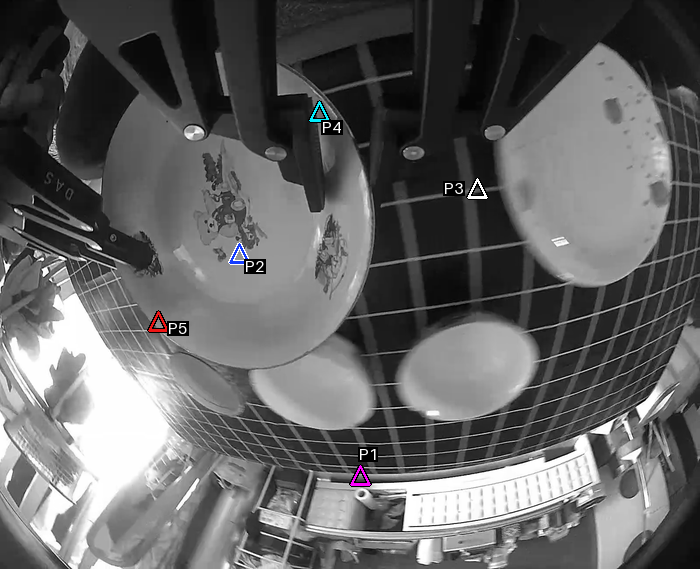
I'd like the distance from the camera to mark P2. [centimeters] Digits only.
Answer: 15.2
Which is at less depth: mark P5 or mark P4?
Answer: mark P4
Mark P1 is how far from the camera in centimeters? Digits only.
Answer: 128.7
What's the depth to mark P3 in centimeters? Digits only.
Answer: 17.5
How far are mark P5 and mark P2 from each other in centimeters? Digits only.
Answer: 8.2
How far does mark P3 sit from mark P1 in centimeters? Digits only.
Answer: 169.1
